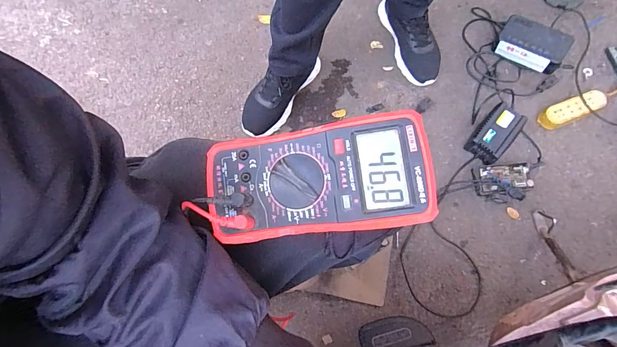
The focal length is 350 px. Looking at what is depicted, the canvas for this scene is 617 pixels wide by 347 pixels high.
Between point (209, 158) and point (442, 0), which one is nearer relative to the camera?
point (209, 158)

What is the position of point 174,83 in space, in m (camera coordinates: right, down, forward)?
(-0.356, -0.238, 0.931)

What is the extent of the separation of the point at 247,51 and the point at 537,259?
878 mm

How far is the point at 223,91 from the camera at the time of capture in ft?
3.043

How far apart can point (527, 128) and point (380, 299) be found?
56.8cm

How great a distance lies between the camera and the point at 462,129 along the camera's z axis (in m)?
0.894

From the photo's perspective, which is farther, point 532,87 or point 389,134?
point 532,87

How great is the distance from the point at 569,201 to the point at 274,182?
0.853 meters

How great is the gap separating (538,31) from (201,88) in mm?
879

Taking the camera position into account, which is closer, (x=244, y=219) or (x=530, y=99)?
(x=244, y=219)

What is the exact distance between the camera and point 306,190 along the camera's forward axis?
28.5cm

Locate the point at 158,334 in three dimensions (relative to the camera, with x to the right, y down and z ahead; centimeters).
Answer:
(-10.9, 11.7, 25.6)

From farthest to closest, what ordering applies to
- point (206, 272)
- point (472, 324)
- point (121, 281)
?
point (472, 324) → point (206, 272) → point (121, 281)

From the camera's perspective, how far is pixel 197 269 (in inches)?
10.65

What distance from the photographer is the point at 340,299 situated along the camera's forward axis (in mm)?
777

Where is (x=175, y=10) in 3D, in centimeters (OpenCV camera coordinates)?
(-37.8, -46.3, 99.9)

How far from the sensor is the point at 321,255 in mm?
341

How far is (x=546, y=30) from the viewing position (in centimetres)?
88.9

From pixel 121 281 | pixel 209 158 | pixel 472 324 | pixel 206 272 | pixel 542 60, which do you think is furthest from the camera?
pixel 542 60

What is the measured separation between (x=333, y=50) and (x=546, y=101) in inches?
22.27

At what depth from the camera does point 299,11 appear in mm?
703

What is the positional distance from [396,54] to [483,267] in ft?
1.894

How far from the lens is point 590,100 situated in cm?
87.4
